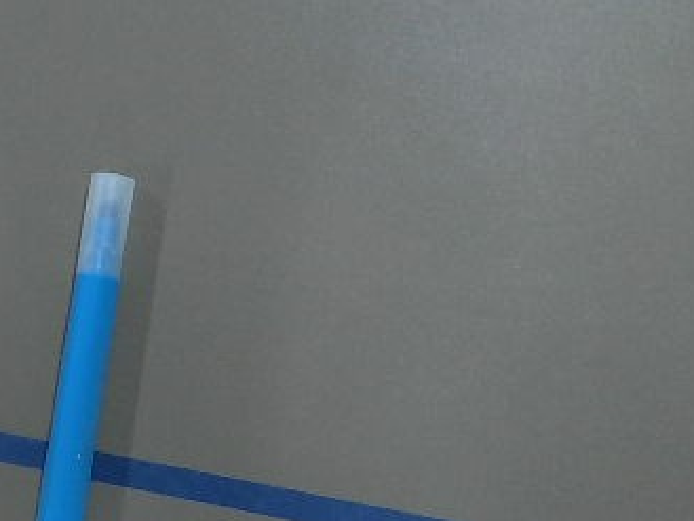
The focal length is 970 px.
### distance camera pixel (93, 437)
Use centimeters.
32.3cm

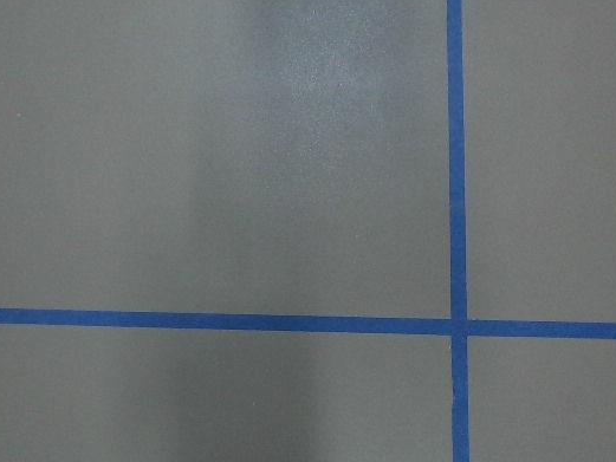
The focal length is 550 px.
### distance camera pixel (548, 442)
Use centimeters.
33.5cm

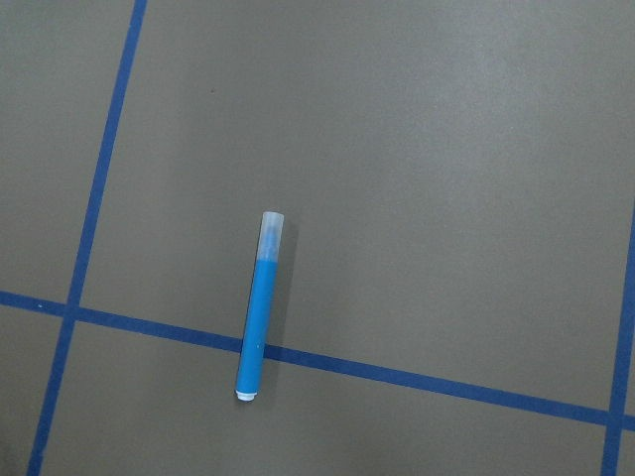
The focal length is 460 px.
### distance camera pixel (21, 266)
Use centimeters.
35.2cm

